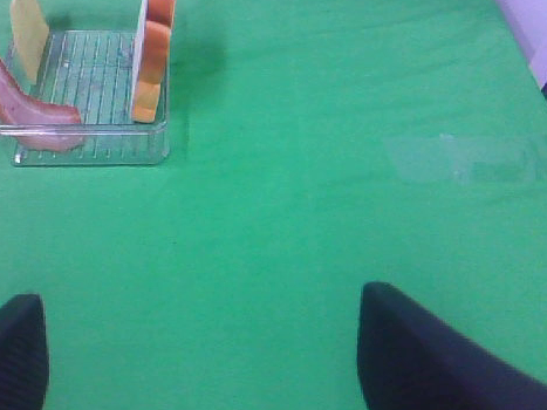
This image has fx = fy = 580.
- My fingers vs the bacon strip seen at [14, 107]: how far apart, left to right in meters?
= left 0.131
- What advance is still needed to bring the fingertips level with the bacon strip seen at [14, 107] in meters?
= 0.339
